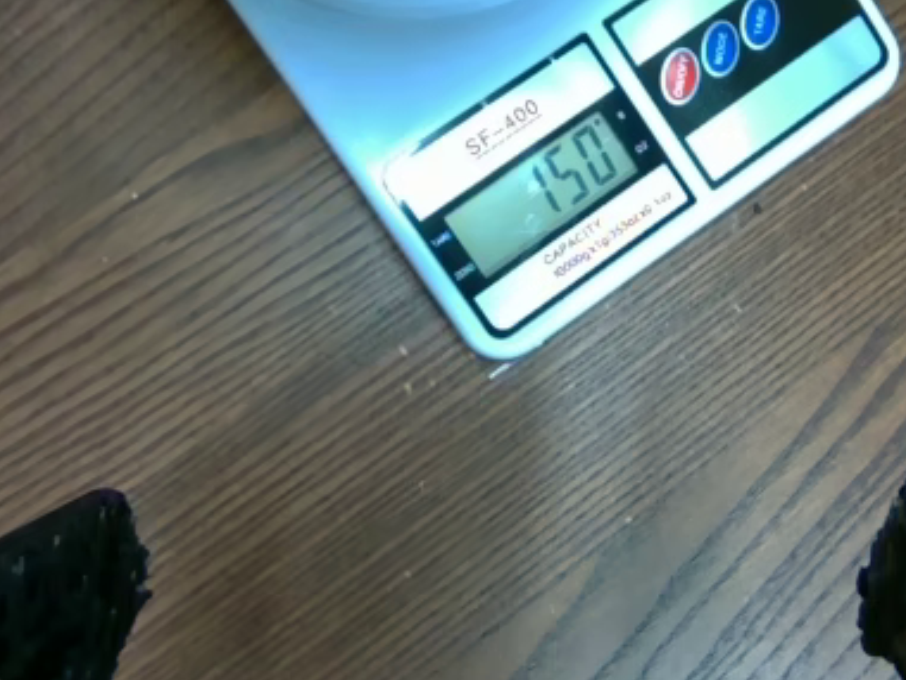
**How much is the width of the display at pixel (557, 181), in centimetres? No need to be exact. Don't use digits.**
Two centimetres

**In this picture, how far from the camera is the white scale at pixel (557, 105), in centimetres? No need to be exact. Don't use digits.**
Twenty-one centimetres

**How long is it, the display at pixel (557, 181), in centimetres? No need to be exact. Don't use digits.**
Five centimetres

